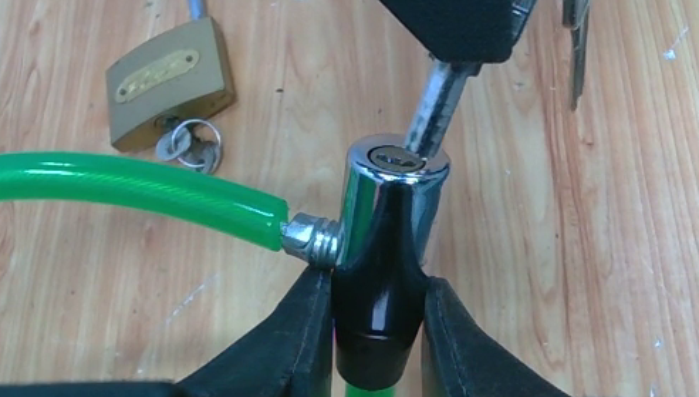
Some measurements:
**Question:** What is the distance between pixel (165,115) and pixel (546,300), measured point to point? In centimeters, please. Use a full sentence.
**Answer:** The 3D distance between pixel (165,115) and pixel (546,300) comes to 19.7 centimeters.

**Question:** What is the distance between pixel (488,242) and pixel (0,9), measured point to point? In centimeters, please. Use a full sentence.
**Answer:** The 3D distance between pixel (488,242) and pixel (0,9) comes to 36.4 centimeters.

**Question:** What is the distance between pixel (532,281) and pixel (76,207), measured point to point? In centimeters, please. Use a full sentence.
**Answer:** The 3D distance between pixel (532,281) and pixel (76,207) comes to 23.8 centimeters.

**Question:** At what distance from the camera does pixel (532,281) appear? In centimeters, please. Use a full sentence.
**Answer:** The camera sees pixel (532,281) at a depth of 22.5 centimeters.

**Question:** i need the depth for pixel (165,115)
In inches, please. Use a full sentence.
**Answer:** The distance between the lens and pixel (165,115) is 12.0 inches.

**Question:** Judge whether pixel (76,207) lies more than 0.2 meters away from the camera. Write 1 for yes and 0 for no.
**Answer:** 1

